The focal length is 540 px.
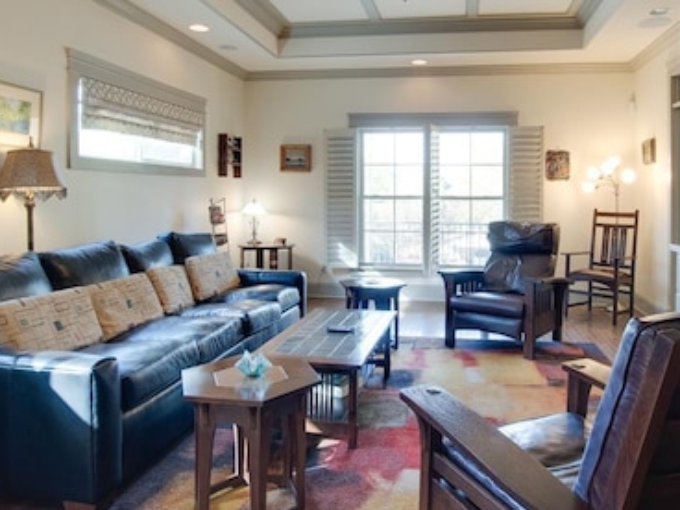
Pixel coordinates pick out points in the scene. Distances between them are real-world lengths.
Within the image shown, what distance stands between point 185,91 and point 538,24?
11.8 ft

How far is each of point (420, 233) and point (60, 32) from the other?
410 cm

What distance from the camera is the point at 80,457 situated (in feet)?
7.25

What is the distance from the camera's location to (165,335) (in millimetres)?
3164

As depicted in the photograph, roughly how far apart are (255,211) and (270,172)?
0.58 meters

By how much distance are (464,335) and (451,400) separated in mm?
3301

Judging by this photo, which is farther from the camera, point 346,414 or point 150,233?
point 150,233

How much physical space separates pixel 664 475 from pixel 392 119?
5.52 meters

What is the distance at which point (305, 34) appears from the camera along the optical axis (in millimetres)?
5649

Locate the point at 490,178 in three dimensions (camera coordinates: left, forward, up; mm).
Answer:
(-1785, 6125, 913)

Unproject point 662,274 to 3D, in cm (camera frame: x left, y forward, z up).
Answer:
(-315, 501, -18)

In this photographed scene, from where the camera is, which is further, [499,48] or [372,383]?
[499,48]

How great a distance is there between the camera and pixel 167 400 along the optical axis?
106 inches

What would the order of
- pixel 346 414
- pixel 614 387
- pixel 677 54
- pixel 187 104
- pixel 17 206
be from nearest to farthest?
pixel 614 387, pixel 346 414, pixel 17 206, pixel 677 54, pixel 187 104

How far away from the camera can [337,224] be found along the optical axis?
6.49 m

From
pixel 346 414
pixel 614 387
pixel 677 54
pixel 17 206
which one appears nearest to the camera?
pixel 614 387

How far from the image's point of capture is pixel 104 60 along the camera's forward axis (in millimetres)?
4122

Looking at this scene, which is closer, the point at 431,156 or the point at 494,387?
the point at 494,387

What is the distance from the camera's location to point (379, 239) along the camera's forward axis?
255 inches

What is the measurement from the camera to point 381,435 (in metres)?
2.88

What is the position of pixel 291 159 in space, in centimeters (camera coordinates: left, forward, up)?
(58, 655, 118)

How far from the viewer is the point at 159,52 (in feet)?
15.7

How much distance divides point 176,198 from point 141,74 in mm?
1182
